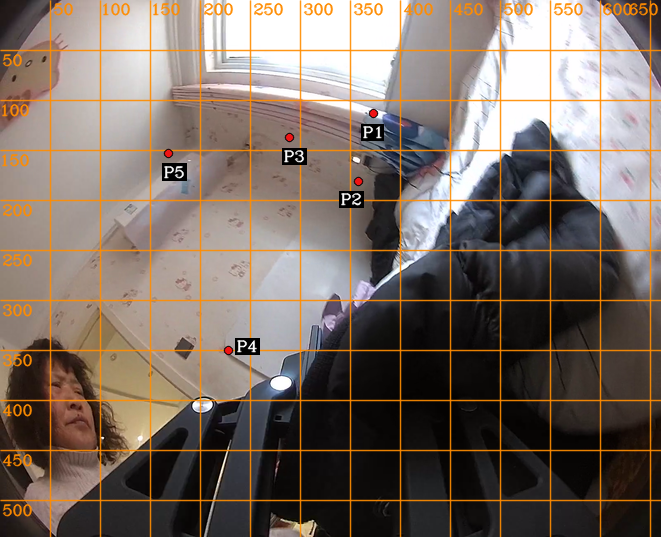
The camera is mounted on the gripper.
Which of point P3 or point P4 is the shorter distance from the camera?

point P4

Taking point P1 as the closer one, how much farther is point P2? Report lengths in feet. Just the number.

1.9

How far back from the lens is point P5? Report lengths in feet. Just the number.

5.7

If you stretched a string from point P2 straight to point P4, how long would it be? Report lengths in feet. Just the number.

4.4

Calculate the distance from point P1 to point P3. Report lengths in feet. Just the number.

2.4

